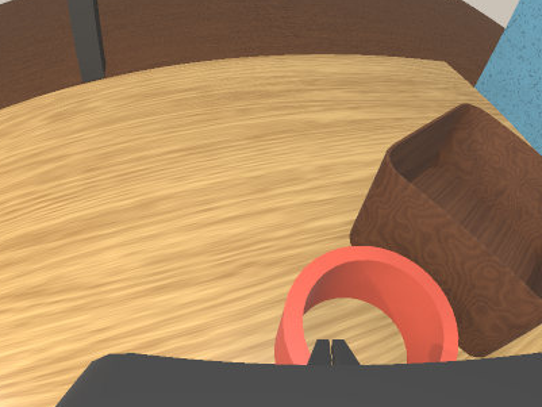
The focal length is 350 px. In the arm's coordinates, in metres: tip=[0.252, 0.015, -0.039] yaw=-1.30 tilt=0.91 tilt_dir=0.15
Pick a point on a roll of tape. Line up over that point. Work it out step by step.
Roll of tape: at (376, 288)
Spot straight below the gripper: (315, 365)
Gap right in the picture ≈ 0.044 m
Gap up in the picture ≈ 0.057 m
Picture right, in the arm's axes = (cos(yaw), sin(yaw)) = (cos(-1.30), sin(-1.30)) = (0.267, -0.964)
Picture up, in the arm's axes = (-sin(yaw), cos(yaw)) = (0.964, 0.267)
Move = gap right × picture right + gap up × picture up = 0.044 × (0.267, -0.964) + 0.057 × (0.964, 0.267) = (0.067, -0.027) m
New position = tip + move = (0.252, 0.015) + (0.067, -0.027) = (0.319, -0.012) m
Distance to move = √(0.067² + (-0.027)²) = 0.072 m
Lined up already (within 0.02 m)? 0.072 ≥ 0.02, so no
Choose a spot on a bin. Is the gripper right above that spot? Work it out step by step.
Bin: at (494, 210)
Spot straight below the gripper: (315, 365)
Gap right in the picture ≈ 0.184 m
Gap up in the picture ≈ 0.163 m
Picture right, in the arm's axes = (cos(yaw), sin(yaw)) = (cos(-1.30), sin(-1.30)) = (0.267, -0.964)
Picture up, in the arm's axes = (-sin(yaw), cos(yaw)) = (0.964, 0.267)
Move = gap right × picture right + gap up × picture up = 0.184 × (0.267, -0.964) + 0.163 × (0.964, 0.267) = (0.206, -0.134) m
New position = tip + move = (0.252, 0.015) + (0.206, -0.134) = (0.458, -0.119) m
Distance to move = √(0.206² + (-0.134)²) = 0.246 m
Lined up (within 0.02 m)? 0.246 ≥ 0.02, so no
